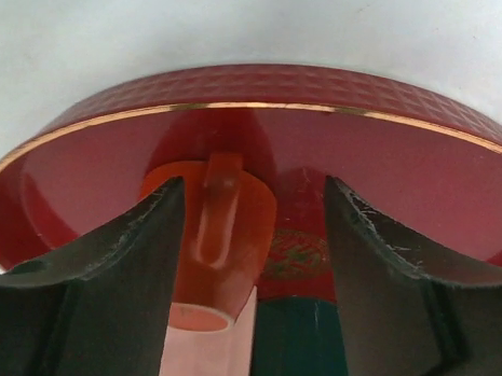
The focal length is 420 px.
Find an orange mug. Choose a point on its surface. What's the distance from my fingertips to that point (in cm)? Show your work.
Where the fingertips would meet: at (254, 182), depth: about 14.9 cm
Orange mug: at (230, 205), depth: about 15.9 cm
Ahead = object depth - fingertip depth = 15.9 - 14.9 = 1.0 cm
Right of the fingertips: about -0.9 cm
Down from the fingertips: about 1.0 cm
Total distance = sqrt(ahead^2 + right^2 + down^2) = sqrt(1.0^2 + (-0.9)^2 + 1.0^2) = 1.7 cm
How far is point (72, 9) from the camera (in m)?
0.131
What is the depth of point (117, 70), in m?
0.150
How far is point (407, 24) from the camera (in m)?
0.126
